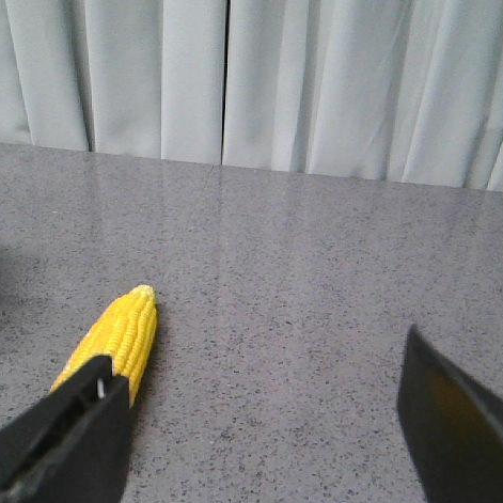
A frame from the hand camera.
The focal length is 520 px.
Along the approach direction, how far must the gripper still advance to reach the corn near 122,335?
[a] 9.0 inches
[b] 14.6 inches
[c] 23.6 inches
a

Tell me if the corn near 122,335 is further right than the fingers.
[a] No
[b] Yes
a

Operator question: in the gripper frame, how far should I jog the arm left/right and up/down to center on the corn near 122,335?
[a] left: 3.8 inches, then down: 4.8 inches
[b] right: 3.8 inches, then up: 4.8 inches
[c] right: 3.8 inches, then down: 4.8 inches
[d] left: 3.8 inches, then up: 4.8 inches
a

